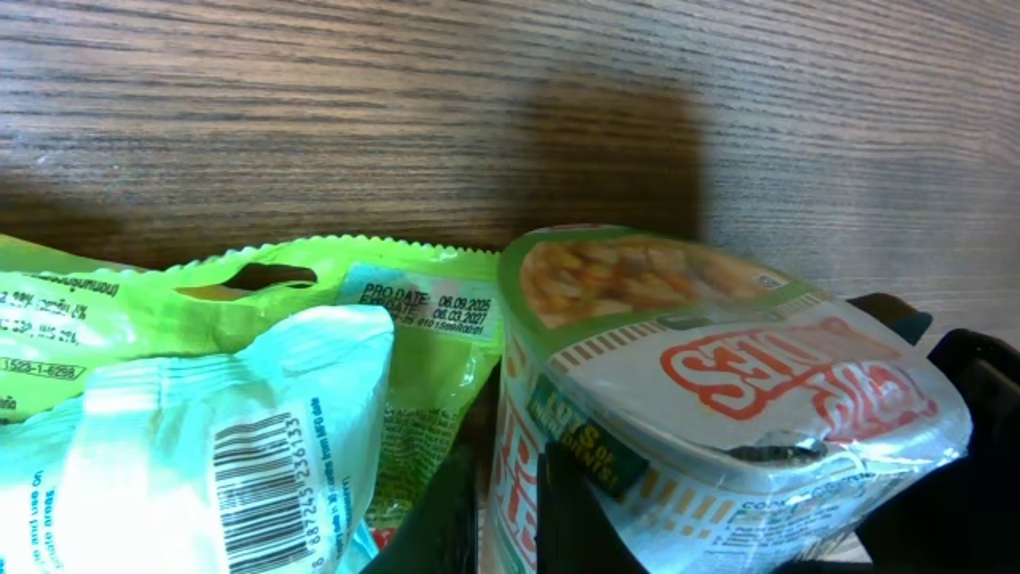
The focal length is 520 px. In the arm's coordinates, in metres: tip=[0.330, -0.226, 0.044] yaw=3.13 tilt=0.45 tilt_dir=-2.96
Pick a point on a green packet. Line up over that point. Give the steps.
Green packet: at (101, 316)
Where the gripper would land: (439, 373)
Error right in the picture ≈ -0.062 m
Error up in the picture ≈ 0.028 m
Picture right, in the arm's axes = (cos(yaw), sin(yaw)) = (cos(3.13), sin(3.13)) = (-1.000, 0.012)
Picture up, in the arm's axes = (-sin(yaw), cos(yaw)) = (-0.012, -1.000)
Move = error right * picture right + error up * picture up = -0.062 * (-1.000, 0.012) + 0.028 * (-0.012, -1.000) = (0.062, -0.029) m
Target = tip + move = (0.330, -0.226) + (0.062, -0.029) = (0.392, -0.255) m
Length of the move = sqrt(0.062^2 + (-0.029)^2) = 0.068 m
Lined up to begin with (within 0.02 m)? 0.068 >= 0.02, so no
